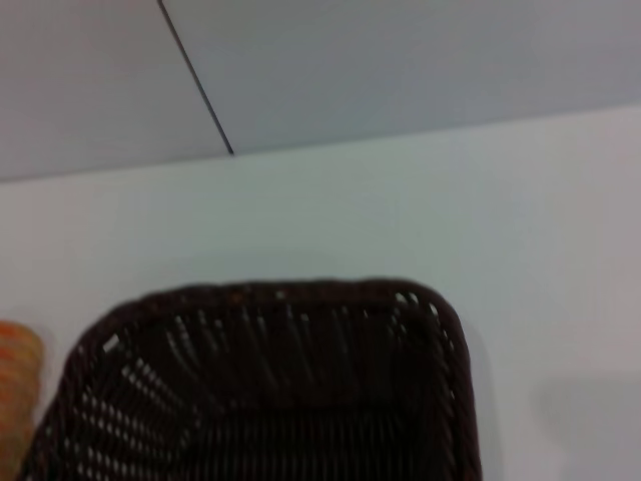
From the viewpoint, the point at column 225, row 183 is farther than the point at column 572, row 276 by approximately 13 centimetres.
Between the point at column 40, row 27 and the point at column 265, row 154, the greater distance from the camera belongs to the point at column 265, row 154.
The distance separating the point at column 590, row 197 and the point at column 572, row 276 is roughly 8 centimetres.
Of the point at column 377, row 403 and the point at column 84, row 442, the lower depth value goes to the point at column 84, row 442.
